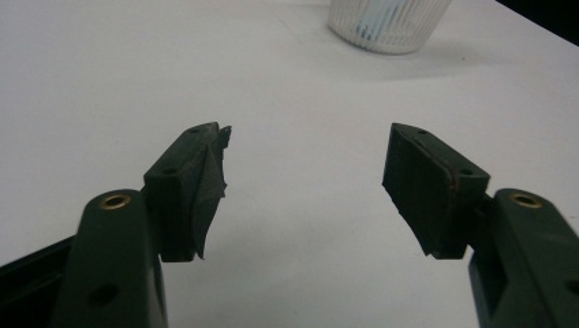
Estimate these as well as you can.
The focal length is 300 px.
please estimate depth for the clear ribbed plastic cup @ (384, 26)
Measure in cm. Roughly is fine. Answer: The estimated depth of the clear ribbed plastic cup @ (384, 26) from the camera is 30 centimetres.
